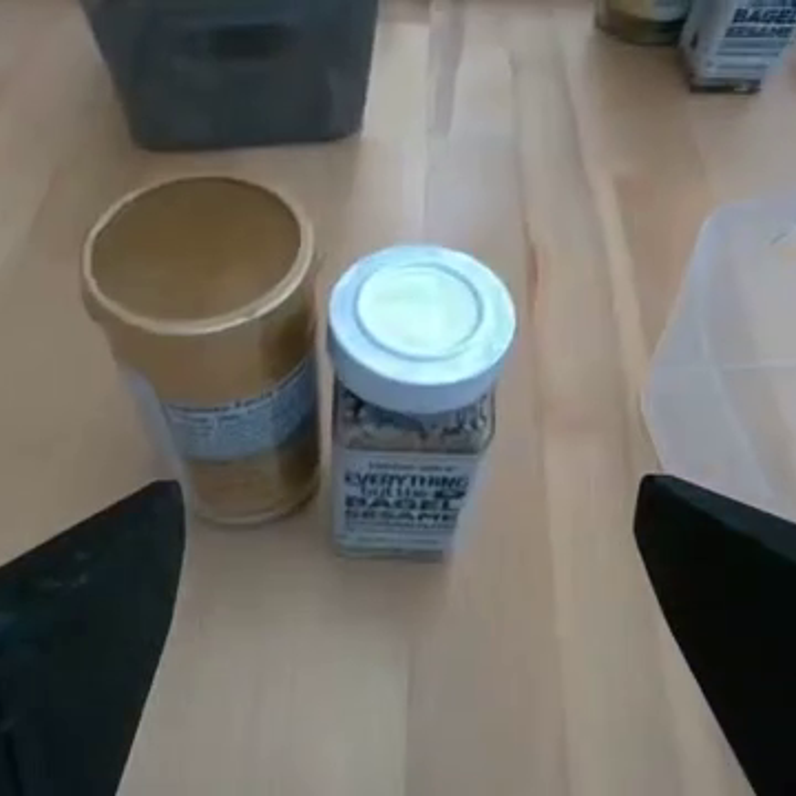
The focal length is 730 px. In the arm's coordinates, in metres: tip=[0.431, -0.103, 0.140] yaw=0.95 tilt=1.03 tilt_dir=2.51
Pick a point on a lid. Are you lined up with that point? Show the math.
Lid: pixel (421, 319)
Where the gripper would land if it went straight down: (363, 746)
Offset right in the image ≈ 0.009 m
Offset up in the image ≈ 0.067 m
Image right, in the arm's axes = (cos(yaw), sin(yaw)) = (cos(0.95), sin(0.95)) = (0.582, 0.813)
Image up, in the arm's axes = (-sin(yaw), cos(yaw)) = (-0.813, 0.582)
Move = offset right × image right + offset up × image up = 0.009 × (0.582, 0.813) + 0.067 × (-0.813, 0.582) = (-0.049, 0.046) m
Target = tip + move = (0.431, -0.103) + (-0.049, 0.046) = (0.382, -0.057) m
Length of the move = √((-0.049)² + 0.046²) = 0.067 m
Lined up (within 0.02 m)? 0.067 ≥ 0.02, so no
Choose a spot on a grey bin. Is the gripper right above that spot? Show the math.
Grey bin: pixel (239, 74)
Where the gripper would land if it went straight down: (363, 746)
Offset right in the image ≈ -0.056 m
Offset up in the image ≈ 0.271 m
Image right, in the arm's axes = (cos(yaw), sin(yaw)) = (cos(0.95), sin(0.95)) = (0.582, 0.813)
Image up, in the arm's axes = (-sin(yaw), cos(yaw)) = (-0.813, 0.582)
Move = offset right × image right + offset up × image up = -0.056 × (0.582, 0.813) + 0.271 × (-0.813, 0.582) = (-0.253, 0.112) m
Target = tip + move = (0.431, -0.103) + (-0.253, 0.112) = (0.178, 0.009) m
Length of the move = √((-0.253)² + 0.112²) = 0.277 m
Lined up (within 0.02 m)? 0.277 ≥ 0.02, so no
